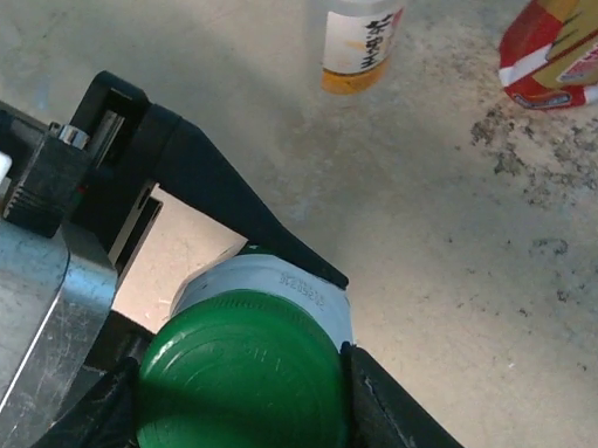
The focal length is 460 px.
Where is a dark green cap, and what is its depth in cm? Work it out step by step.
Position in the image: (240, 404)
Opposite edges: (136, 396), (344, 396)
Span in the image = 344 - 136 = 208 px
Actual span ~ 3.8 cm
Depth = focal length * actual span / span in the image = 460 * 3.8 / 208 = 8.4 cm
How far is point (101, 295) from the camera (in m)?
0.075
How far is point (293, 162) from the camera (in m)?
0.327
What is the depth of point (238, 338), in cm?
8.3
